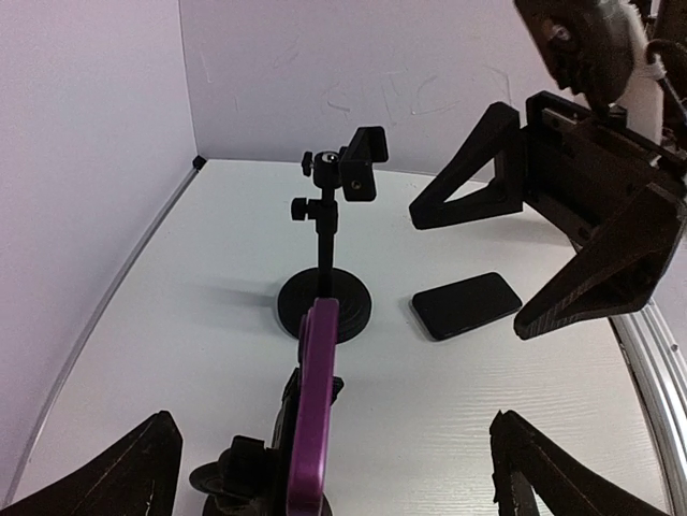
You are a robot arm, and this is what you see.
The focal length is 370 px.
Operator: The purple phone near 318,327 and the black clamp stand near 347,169, which one is more close to the robot fingers?
Robot: Pretty sure it's the purple phone.
